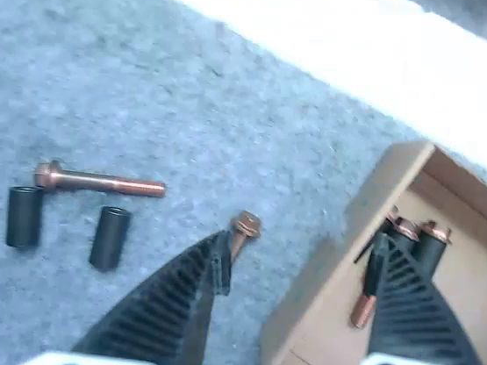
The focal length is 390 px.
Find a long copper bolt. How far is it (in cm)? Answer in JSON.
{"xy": [51, 177], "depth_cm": 23.7}
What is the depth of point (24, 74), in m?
0.247
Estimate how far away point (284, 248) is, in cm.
26.2
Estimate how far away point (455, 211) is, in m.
0.267
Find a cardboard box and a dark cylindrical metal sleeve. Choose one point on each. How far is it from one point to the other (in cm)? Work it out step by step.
Cardboard box: pixel (483, 276), depth ≈ 26.9 cm
Dark cylindrical metal sleeve: pixel (25, 199), depth ≈ 23.6 cm
Offset across the image ≈ 29.6 cm
Depth offset = 26.9 - 23.6 = 3.3 cm
Total distance = √(offset across the image² + depth offset²) = √(29.6² + 3.3²) = 29.8 cm
